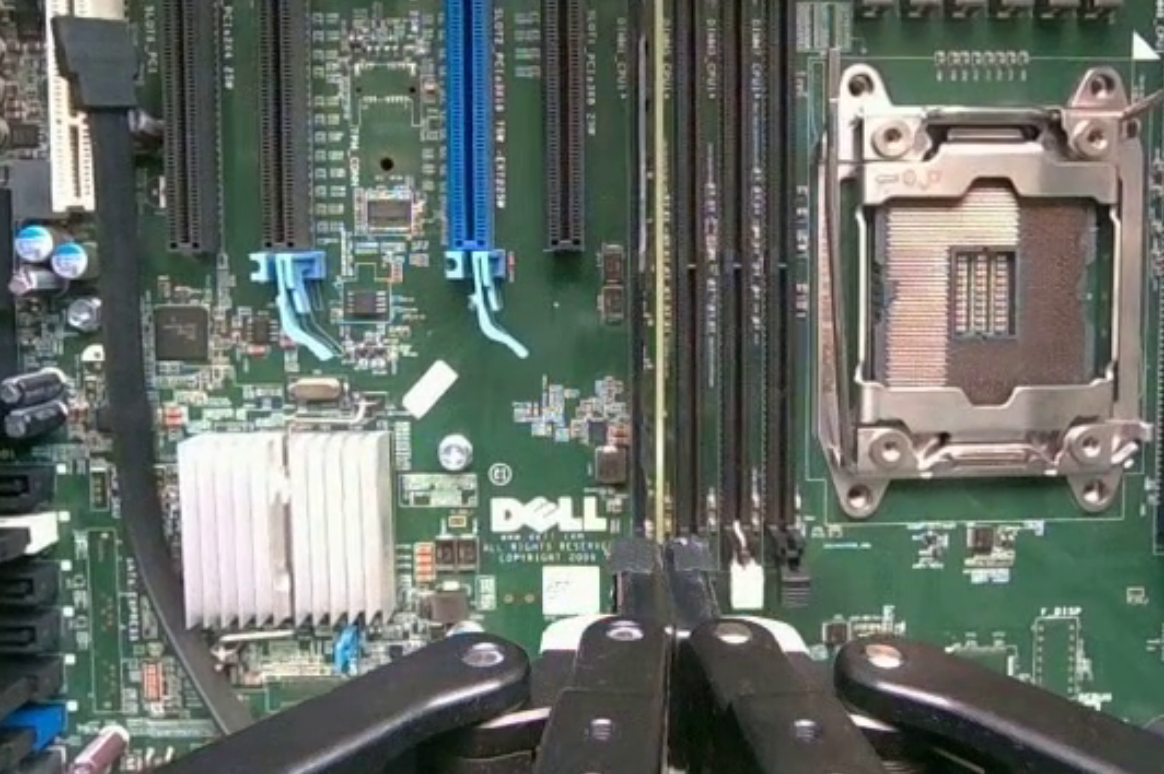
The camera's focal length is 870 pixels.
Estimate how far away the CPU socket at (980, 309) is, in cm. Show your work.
Physical size ≈ 8.4 cm
Endpoints: (977, 108), (984, 475)
Apparent size = √((984 − 977)² + (475 − 108)²) = 367 px
Depth = focal length × physical size ÷ apparent size = 870 × 8.4 ÷ 367 = 19.9 cm
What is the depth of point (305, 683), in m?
0.20
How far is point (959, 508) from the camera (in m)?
0.20
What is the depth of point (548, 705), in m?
0.10
